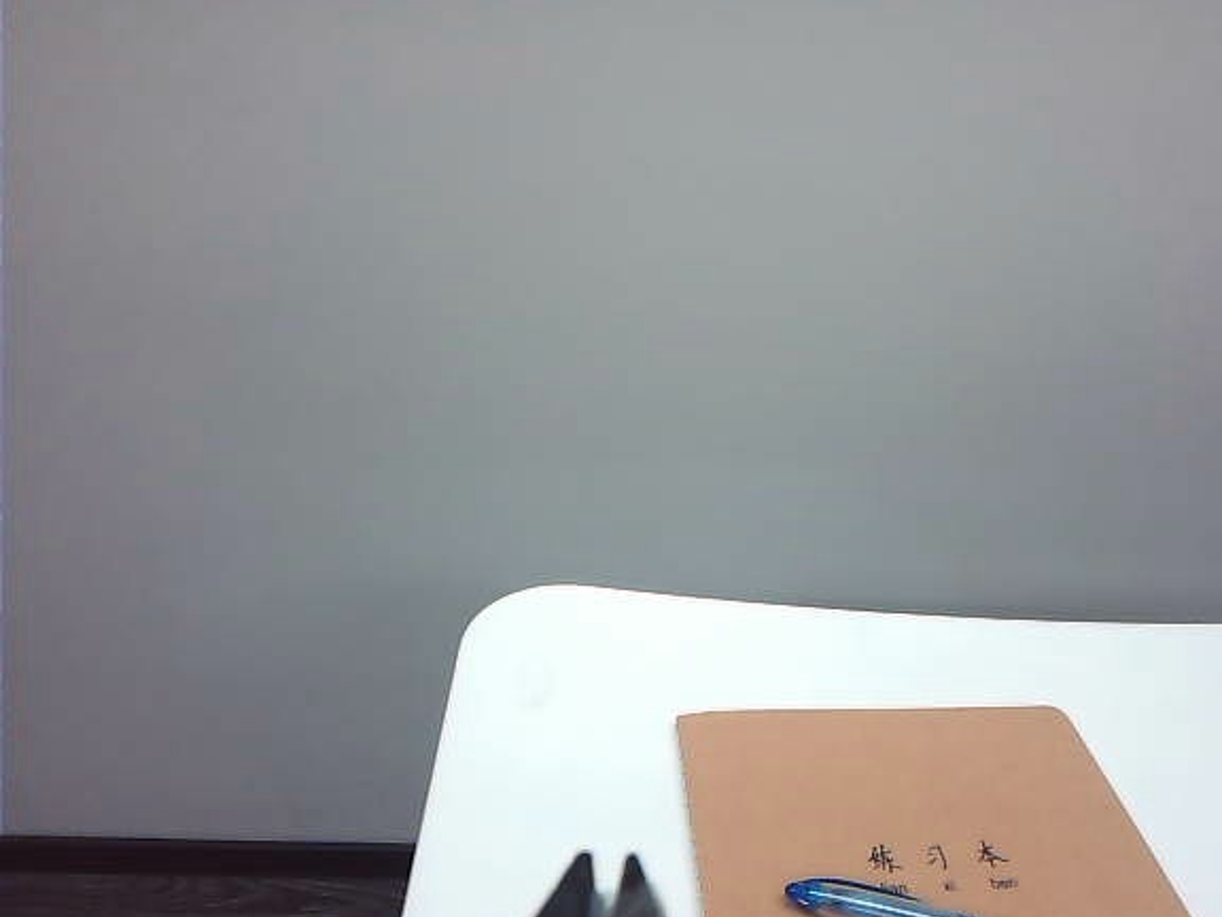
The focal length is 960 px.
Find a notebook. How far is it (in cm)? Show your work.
Position in the image: (983, 811)
Edges: (699, 859), (1155, 859)
Apparent size = 1155 - 699 = 456 px
Real size: about 17.9 cm
Distance from the camera = focal length * real size / apparent size = 960 * 17.9 / 456 = 37.7 cm
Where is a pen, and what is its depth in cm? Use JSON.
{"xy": [841, 901], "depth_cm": 34.0}
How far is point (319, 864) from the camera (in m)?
1.10
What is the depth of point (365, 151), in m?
0.68
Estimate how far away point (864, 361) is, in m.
0.79
